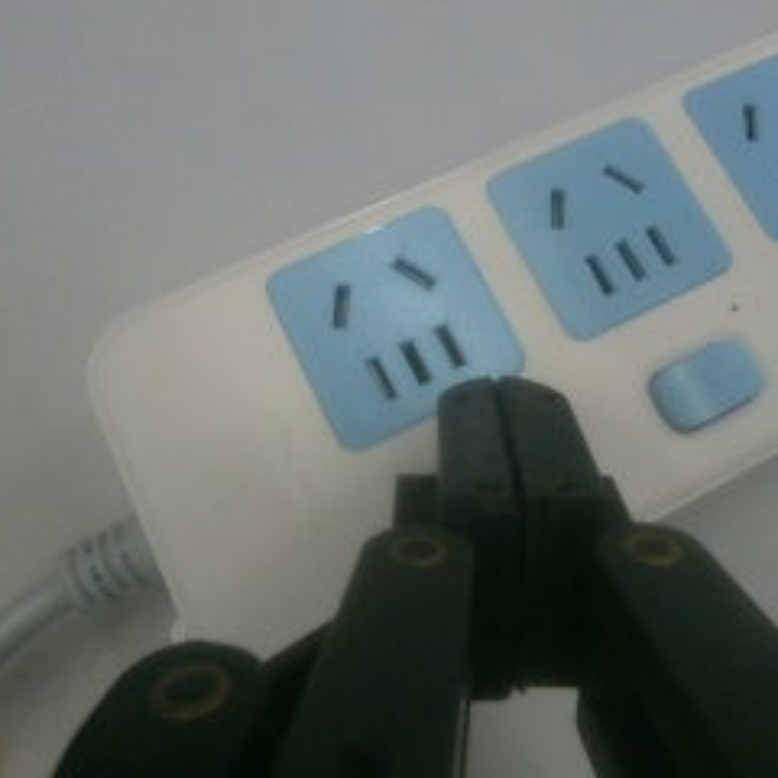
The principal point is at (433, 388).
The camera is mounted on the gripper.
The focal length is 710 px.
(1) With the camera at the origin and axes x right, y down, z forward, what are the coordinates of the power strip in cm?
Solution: [5.0, -2.3, 12.4]
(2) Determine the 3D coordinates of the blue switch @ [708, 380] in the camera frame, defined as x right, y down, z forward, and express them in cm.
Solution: [4.6, -0.1, 11.8]
